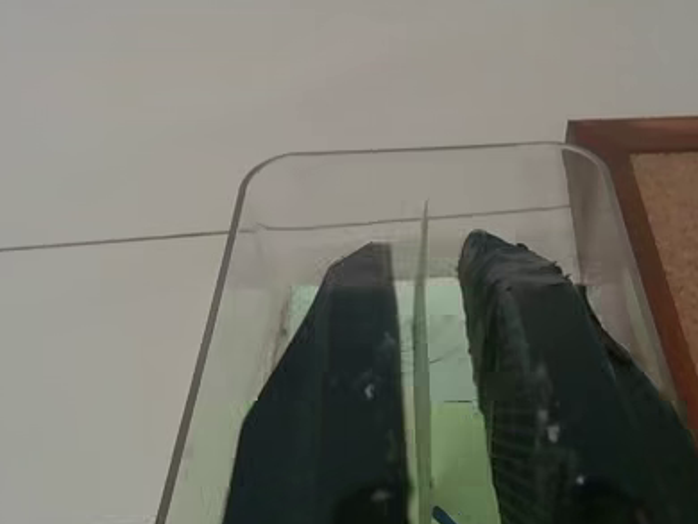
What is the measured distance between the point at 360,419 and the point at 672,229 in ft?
0.681

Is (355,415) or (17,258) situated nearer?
(355,415)

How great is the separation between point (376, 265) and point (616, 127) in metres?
0.226

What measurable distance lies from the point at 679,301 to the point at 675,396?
0.129 ft

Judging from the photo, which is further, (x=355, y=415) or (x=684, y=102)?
(x=684, y=102)

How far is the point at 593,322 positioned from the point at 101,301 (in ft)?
0.697

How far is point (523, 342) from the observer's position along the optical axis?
0.068 metres

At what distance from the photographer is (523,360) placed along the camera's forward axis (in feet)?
0.219

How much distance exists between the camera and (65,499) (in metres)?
0.203

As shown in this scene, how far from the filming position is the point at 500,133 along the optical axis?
29.9cm

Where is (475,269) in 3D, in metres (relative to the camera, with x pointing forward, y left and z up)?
(0.086, -0.015, -0.001)

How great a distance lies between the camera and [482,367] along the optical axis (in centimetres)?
8.1

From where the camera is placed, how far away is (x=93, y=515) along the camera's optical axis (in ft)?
0.652

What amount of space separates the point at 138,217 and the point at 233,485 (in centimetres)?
23.7

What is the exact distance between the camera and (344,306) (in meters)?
0.080

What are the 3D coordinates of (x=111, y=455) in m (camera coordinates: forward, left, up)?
(0.211, 0.069, -0.056)

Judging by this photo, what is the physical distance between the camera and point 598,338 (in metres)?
0.071

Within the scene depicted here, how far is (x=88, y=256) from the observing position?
0.887ft

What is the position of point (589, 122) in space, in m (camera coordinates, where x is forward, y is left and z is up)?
(0.287, -0.101, 0.058)

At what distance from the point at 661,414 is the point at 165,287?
212 millimetres
